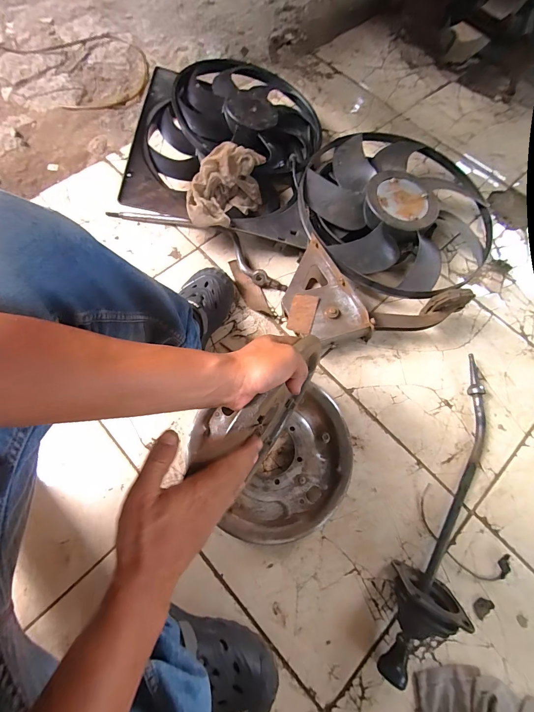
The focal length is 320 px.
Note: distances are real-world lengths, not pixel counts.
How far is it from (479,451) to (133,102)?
1.222m

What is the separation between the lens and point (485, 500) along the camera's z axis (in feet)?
1.955

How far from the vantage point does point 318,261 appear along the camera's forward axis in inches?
26.94

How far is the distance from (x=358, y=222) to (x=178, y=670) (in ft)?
2.659

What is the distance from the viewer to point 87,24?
959mm

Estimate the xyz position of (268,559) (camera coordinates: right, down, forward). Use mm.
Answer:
(2, 352, 558)

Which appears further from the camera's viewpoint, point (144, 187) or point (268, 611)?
point (144, 187)

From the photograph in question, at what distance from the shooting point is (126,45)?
953mm

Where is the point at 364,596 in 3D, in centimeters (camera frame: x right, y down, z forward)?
(16.2, 40.2, 54.0)

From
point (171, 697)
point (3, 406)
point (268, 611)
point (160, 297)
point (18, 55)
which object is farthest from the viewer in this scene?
point (18, 55)

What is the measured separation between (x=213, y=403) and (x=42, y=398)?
5.39 inches

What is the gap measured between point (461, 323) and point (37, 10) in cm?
153.8

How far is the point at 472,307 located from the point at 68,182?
101.5 cm

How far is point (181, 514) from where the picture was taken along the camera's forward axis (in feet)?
0.898

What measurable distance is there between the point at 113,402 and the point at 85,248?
178 millimetres

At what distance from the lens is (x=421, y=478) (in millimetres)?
610

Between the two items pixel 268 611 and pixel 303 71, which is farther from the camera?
pixel 303 71

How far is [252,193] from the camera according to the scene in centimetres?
74.4

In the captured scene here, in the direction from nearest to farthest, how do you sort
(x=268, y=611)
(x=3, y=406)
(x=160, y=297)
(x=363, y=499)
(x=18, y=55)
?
(x=3, y=406) < (x=160, y=297) < (x=268, y=611) < (x=363, y=499) < (x=18, y=55)

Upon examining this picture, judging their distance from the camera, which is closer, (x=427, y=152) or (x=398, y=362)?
(x=398, y=362)

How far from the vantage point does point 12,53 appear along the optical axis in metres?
0.918

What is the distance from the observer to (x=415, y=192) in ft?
2.356

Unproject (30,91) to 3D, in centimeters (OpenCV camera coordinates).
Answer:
(-64.9, -72.5, 88.5)
